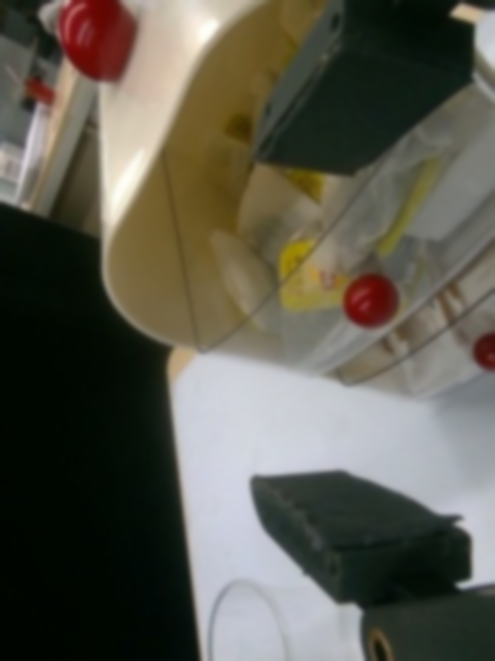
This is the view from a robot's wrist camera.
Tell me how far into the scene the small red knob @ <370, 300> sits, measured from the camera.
About 14 cm from the camera.
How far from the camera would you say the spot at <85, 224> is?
It's about 175 cm away.
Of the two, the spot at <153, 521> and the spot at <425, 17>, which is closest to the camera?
The spot at <425, 17> is closer.
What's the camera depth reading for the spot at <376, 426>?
Around 29 cm.
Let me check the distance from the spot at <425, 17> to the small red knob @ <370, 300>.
approx 8 cm
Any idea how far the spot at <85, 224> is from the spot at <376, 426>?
Looks like 169 cm.
